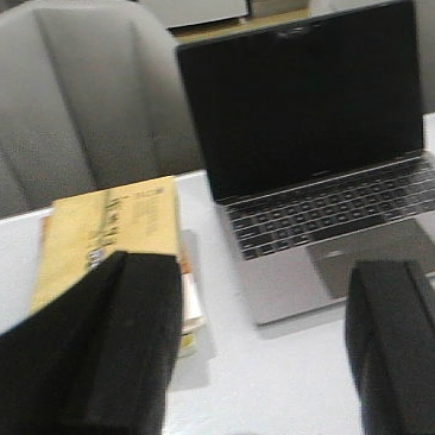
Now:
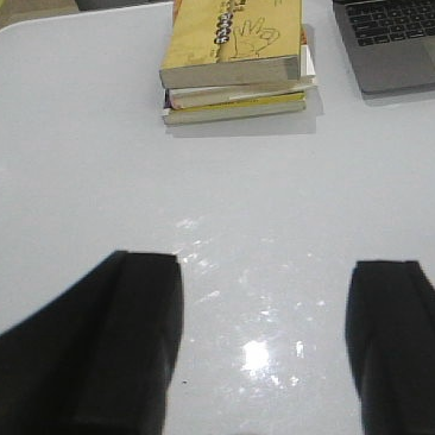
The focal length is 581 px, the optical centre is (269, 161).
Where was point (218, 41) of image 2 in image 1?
hidden
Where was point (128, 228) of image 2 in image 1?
out of view
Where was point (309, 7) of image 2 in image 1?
[191, 207]
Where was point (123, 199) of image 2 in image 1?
out of view
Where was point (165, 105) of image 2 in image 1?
hidden
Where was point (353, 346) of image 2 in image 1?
on the gripper
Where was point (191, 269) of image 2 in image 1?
out of view
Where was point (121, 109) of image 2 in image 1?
out of view
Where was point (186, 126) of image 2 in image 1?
hidden
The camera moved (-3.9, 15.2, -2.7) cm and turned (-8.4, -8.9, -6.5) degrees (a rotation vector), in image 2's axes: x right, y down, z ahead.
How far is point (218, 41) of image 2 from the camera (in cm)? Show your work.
In image 1: hidden, so can't triangulate
Depth by eye ≈ 62.2 cm
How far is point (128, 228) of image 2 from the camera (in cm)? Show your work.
In image 1: out of view, so can't triangulate
Depth by eye ≈ 52.0 cm
